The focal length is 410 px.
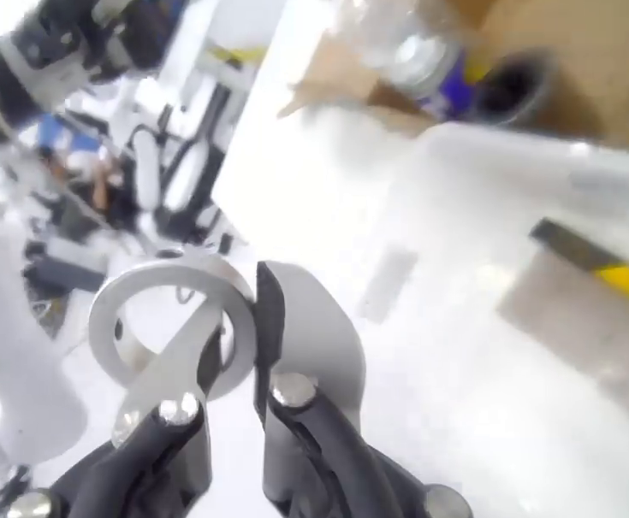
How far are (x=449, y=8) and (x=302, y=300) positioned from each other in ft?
1.268

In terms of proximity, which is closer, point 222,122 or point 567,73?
point 567,73

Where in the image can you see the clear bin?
(566, 157)

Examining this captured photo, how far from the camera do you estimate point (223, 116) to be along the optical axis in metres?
2.481

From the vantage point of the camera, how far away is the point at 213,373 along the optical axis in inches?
4.21

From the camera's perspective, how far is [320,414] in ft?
0.267

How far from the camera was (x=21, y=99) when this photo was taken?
0.239 metres

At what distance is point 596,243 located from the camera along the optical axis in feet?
0.908

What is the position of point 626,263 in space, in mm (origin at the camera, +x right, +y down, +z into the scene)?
(173, 3, 251)

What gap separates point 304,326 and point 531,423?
0.235 m

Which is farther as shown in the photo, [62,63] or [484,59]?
[484,59]

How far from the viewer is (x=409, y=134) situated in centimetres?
44.6

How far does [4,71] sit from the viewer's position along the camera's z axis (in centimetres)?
22.8

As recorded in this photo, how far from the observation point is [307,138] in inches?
24.56

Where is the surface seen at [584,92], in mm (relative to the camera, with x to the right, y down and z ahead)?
(182, -112, 313)

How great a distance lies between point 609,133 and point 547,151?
5.7cm

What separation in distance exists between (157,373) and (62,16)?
0.236m

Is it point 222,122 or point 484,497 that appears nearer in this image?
point 484,497
